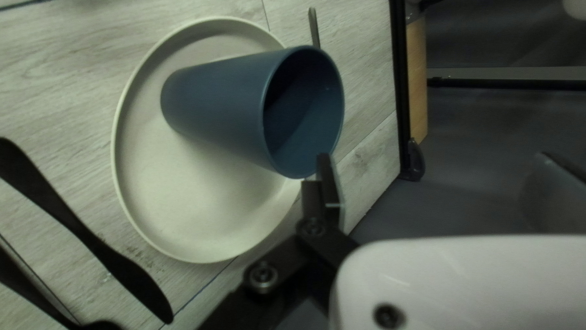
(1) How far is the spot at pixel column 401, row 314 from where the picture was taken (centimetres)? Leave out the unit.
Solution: 6.9
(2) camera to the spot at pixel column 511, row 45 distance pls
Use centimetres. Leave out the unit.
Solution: 79.0
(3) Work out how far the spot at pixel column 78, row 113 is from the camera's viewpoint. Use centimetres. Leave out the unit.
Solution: 25.5
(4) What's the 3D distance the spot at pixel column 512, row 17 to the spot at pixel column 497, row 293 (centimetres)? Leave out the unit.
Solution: 91.9
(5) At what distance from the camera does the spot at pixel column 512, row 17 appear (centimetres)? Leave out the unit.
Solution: 76.7
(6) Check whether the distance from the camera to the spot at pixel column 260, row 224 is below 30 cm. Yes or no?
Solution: no
